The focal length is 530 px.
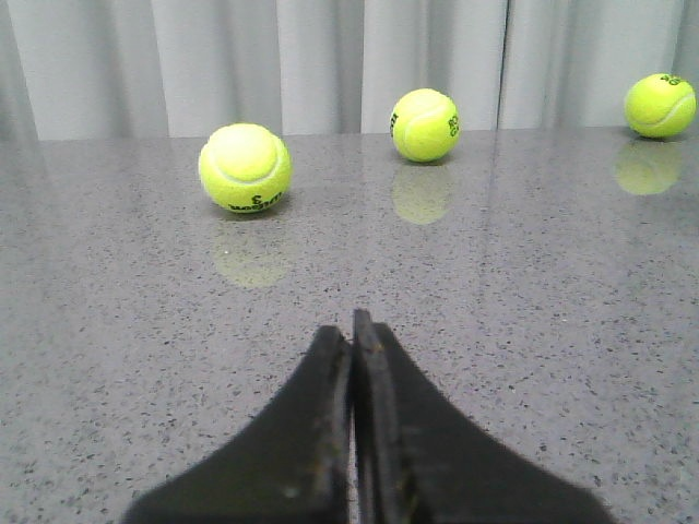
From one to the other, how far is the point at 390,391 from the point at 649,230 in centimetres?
34.1

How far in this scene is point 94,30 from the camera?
1.957 ft

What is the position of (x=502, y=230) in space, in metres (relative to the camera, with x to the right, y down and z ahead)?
(0.105, -0.005, 0.371)

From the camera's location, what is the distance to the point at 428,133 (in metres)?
0.493

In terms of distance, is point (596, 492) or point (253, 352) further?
point (253, 352)

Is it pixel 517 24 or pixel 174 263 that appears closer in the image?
pixel 174 263

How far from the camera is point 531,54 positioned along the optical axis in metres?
0.611

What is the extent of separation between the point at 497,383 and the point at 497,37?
0.486 metres

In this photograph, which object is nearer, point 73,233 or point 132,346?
point 132,346

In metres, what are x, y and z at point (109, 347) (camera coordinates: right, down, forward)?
(-0.115, 0.053, 0.258)

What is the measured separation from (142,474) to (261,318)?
0.102 meters

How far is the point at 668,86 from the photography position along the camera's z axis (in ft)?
1.793

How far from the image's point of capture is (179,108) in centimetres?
63.2

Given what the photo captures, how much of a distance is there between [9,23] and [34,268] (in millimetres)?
397

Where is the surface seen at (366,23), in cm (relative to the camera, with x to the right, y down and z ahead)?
(1.8, -23.7, 59.6)

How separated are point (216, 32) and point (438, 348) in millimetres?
488

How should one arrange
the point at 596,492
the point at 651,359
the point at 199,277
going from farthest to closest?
the point at 199,277 → the point at 651,359 → the point at 596,492

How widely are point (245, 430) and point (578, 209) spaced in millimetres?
381

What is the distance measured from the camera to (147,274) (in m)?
0.326

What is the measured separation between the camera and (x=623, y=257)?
33.1cm

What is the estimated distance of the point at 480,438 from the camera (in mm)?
74

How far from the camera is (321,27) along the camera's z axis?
23.54 inches

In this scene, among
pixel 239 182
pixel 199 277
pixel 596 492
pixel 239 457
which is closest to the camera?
pixel 239 457
